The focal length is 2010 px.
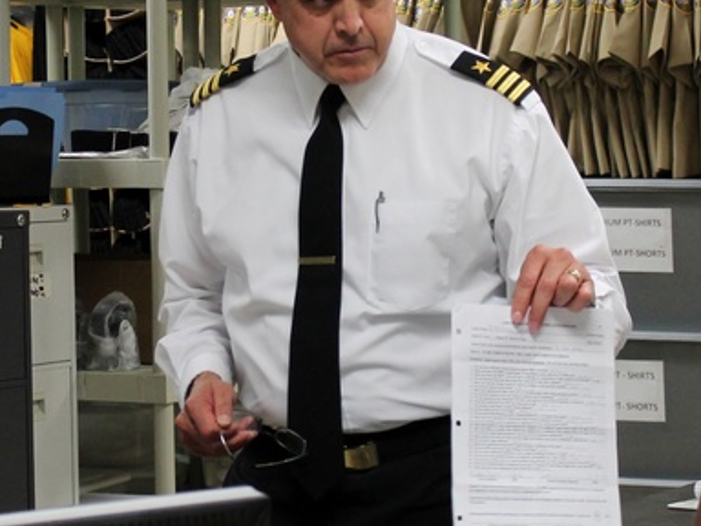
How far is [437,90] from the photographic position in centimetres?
273

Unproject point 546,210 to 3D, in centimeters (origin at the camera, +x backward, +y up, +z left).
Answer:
(-266, 7, -26)

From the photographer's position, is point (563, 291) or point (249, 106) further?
point (249, 106)

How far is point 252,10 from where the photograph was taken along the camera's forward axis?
7.10 metres

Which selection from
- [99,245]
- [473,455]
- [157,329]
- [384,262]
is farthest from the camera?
[99,245]

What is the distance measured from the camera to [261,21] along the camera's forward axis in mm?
7078

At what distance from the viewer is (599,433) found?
2.24 m

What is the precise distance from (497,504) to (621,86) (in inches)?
163

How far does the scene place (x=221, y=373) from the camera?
2736mm

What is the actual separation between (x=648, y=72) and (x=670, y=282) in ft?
2.10

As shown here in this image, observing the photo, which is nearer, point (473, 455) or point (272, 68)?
point (473, 455)

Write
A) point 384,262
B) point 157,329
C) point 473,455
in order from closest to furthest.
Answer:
point 473,455, point 384,262, point 157,329

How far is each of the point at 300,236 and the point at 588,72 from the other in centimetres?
371

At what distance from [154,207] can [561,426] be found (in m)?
2.65

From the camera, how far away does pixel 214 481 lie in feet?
16.0

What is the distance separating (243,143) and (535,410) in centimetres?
73

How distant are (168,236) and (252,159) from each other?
0.19 m

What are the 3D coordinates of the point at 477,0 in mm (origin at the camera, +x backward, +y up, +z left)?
(-6566, 854, -413)

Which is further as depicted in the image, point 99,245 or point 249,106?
point 99,245

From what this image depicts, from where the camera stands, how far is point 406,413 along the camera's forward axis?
2.63 m

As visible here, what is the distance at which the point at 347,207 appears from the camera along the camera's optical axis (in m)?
2.68

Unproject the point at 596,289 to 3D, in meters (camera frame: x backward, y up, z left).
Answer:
(-2.38, -0.03, -0.29)

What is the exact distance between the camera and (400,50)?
2749mm
